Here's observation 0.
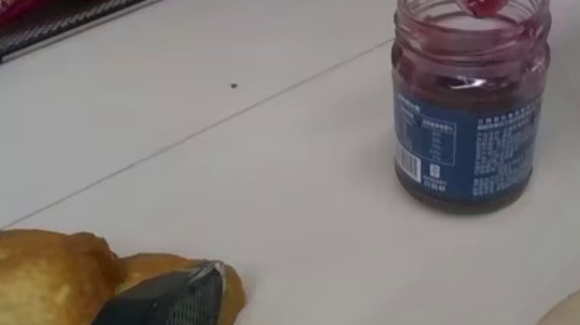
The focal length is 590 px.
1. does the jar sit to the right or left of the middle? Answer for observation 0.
Right
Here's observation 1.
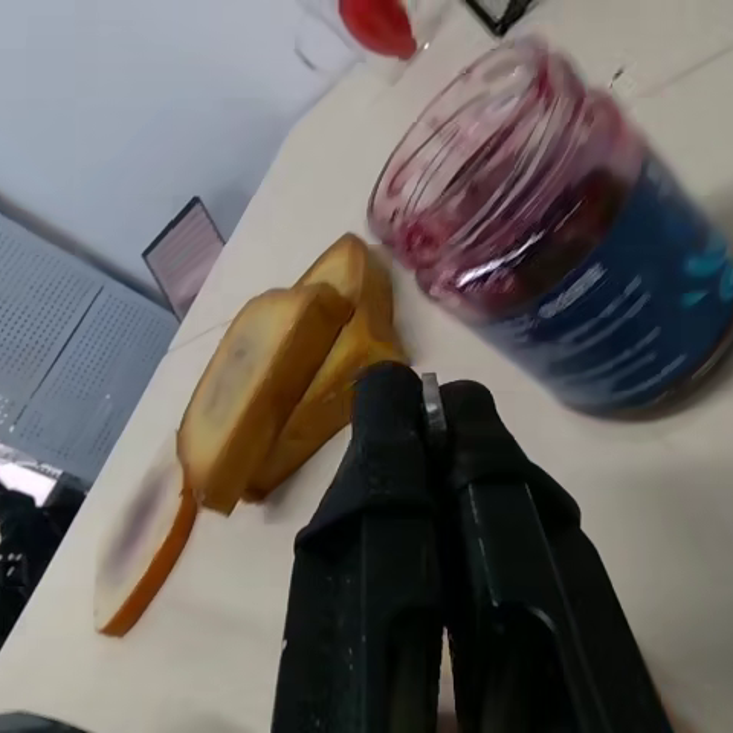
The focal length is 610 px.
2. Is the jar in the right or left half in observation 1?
Right
